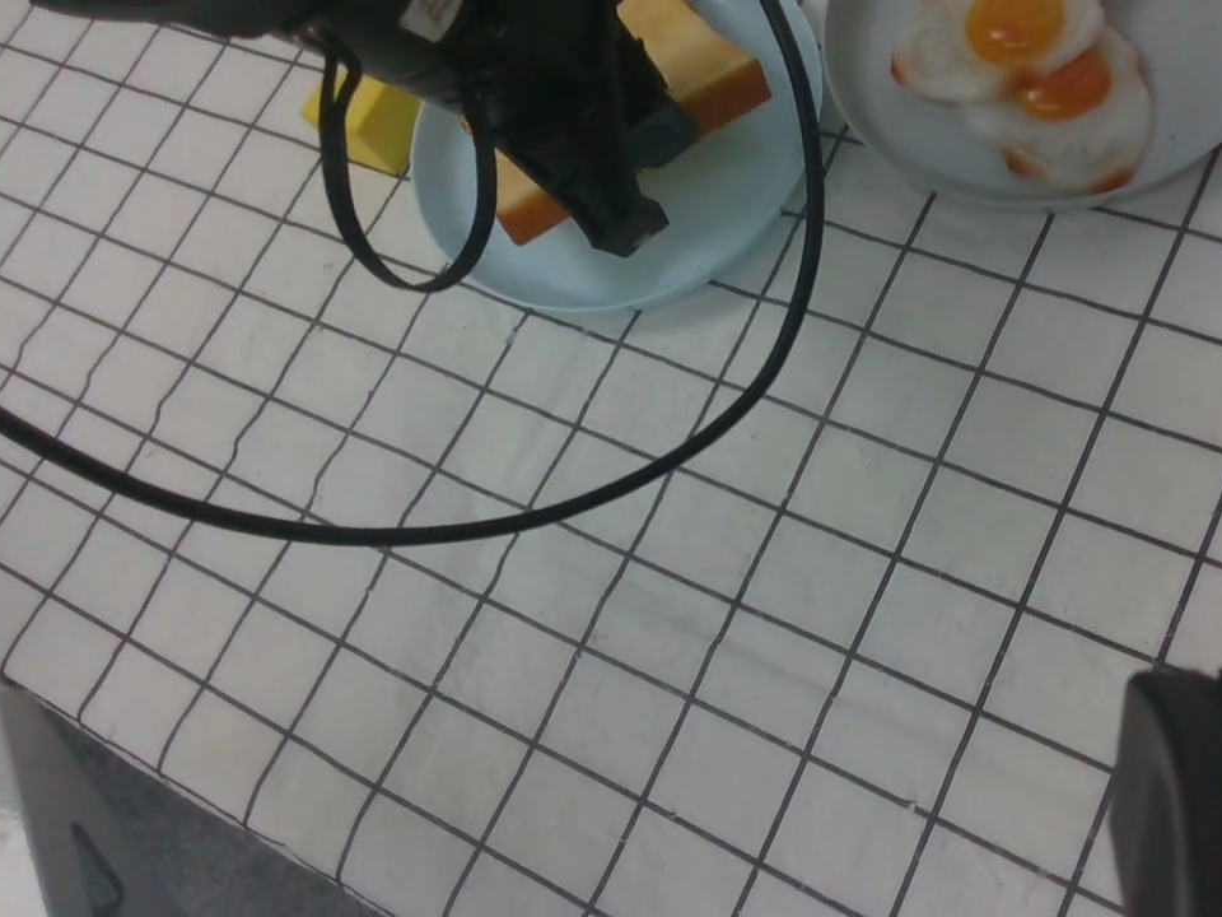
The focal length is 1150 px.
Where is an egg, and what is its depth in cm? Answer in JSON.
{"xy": [971, 42], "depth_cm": 47.9}
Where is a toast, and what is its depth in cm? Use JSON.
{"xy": [712, 71], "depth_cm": 45.3}
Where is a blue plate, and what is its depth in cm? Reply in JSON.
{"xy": [723, 189], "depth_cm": 49.5}
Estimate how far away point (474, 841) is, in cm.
42.8
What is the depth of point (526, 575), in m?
0.459
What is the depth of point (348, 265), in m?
0.537
